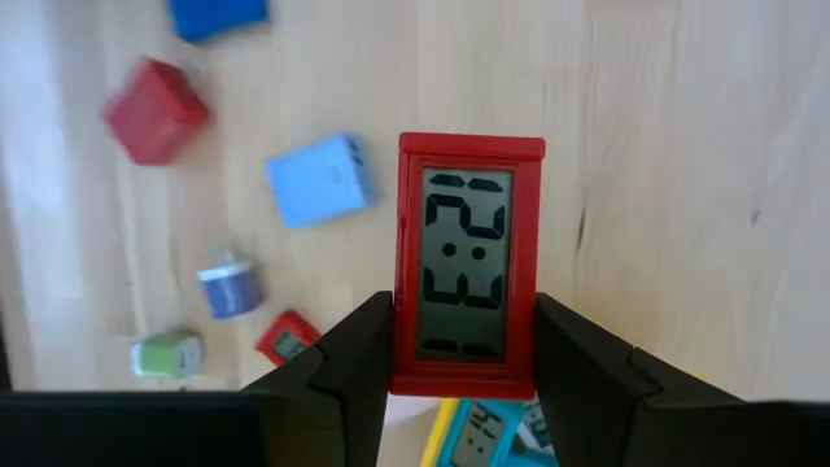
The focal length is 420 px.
**gripper aperture needed for the red block seen at <153, 110>? I need it in cm. Reply in plain English.**
About 6.3 cm.

**Can you estimate how wide the small red digital clock seen at <470, 260> actually is? I need it in cm. Reply in plain English.**
Around 3.3 cm across.

**Can you estimate how long the small red digital clock seen at <470, 260> is? I need it in cm. Reply in plain English.**
Around 6.1 cm long.

**Compute the depth of the red block seen at <153, 110> in camera coordinates. I need it in cm. Reply in plain English.**
27.2 cm or so.

**Quick one: the teal clock seen at <479, 436> or the small red digital clock seen at <470, 260>, which is farther out from the camera? Reply in plain English.**
The teal clock is the more distant one.

